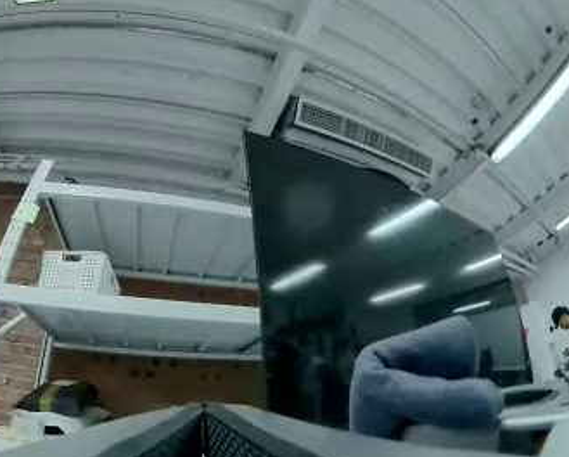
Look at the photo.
Can you estimate how far the surface at 90,213 is from the surface at 400,248 (centimeters)?
Roughly 105.6 centimetres.
distance from camera to the TV screen at 353,283 (centimeters)?
Roughly 48.2 centimetres.
I want to know how far the surface at 312,374 is from the camera. I need it in centimeters.
Roughly 34.7 centimetres.
Would you say the surface at 400,248 lies more than 30 centimetres from where the camera is? True or false?
True.
The surface at 192,341 — depth (centimeters)?
Roughly 101.8 centimetres.
What's the z-distance of the surface at 436,186 from the camera (centimeters)?
Roughly 267.1 centimetres.
How do the surface at 306,125 and the surface at 90,213 compare, which is closer to the camera?
The surface at 90,213.
